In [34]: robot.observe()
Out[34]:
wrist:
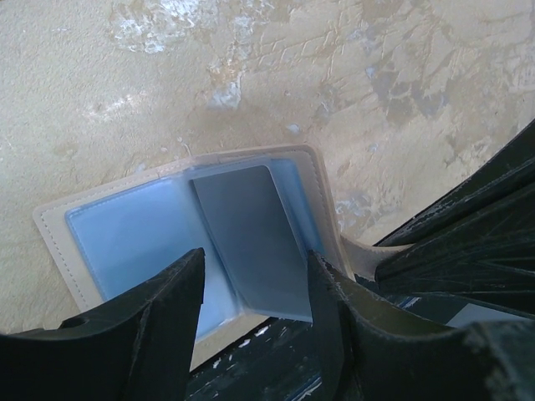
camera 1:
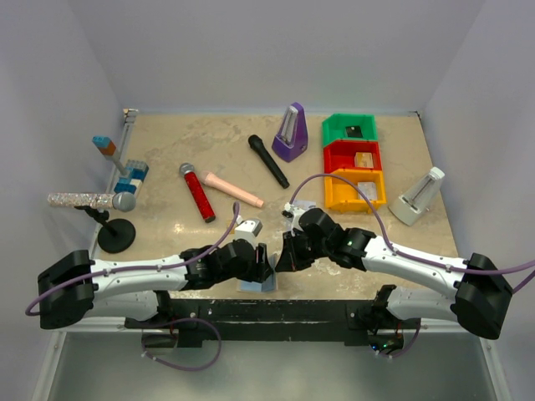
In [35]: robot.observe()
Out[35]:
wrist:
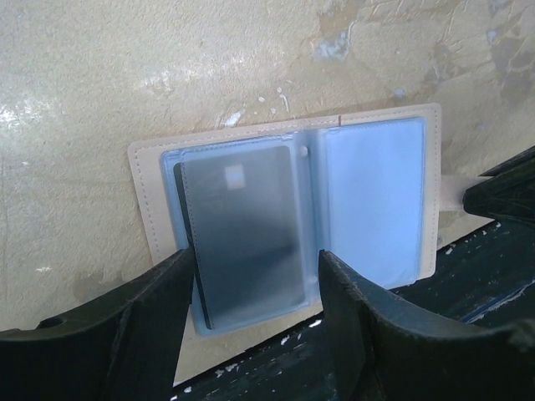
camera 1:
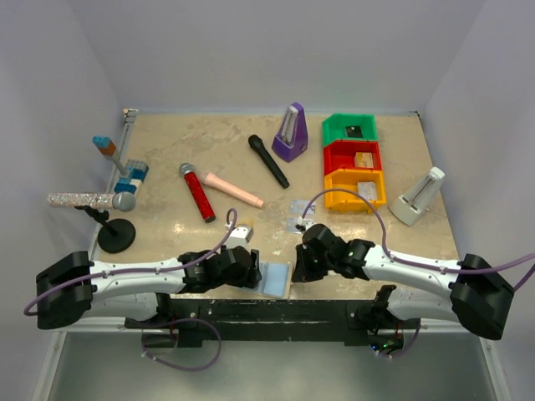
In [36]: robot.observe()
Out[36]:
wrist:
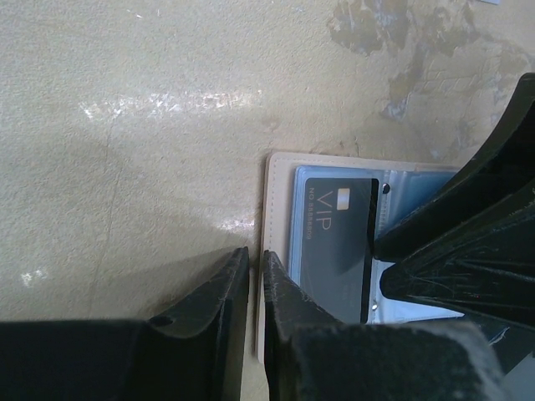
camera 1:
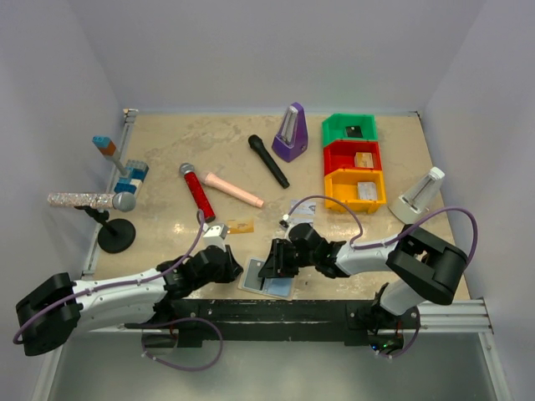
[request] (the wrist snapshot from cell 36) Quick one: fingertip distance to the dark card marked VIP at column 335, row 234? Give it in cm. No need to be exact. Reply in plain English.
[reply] About 5 cm straight-line.
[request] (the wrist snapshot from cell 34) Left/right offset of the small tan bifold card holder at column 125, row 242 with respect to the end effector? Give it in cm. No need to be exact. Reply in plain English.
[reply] 7 cm to the left.
